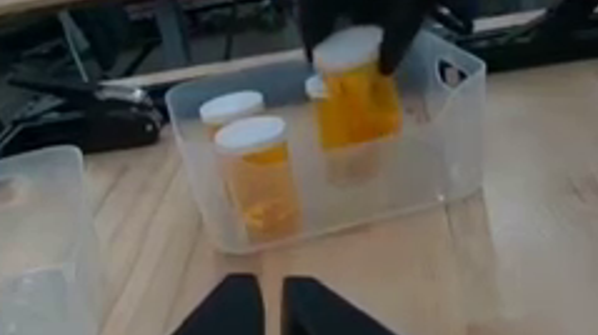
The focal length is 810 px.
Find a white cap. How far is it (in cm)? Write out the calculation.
Position in the image: (256, 133)
Edges: (215, 142), (283, 129)
Size in pixels = √((283 - 215)² + (142 - 129)²) = 69 px
True size ≈ 4.4 cm
Depth = focal length · true size / size in pixels = 810 · 4.4 / 69 = 51.7 cm
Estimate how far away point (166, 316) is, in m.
0.474
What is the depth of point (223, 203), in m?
0.523
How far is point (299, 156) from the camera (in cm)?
50.5
